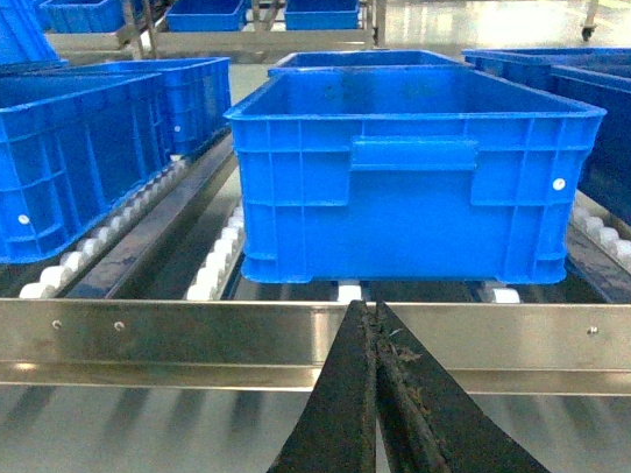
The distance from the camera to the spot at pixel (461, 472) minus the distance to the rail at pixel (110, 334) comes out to -0.35 m.
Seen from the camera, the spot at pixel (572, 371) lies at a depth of 0.40 m.
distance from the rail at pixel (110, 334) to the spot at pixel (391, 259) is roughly 0.26 m
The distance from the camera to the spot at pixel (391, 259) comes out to 0.44 m.
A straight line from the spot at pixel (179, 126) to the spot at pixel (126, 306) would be 0.53 m long.
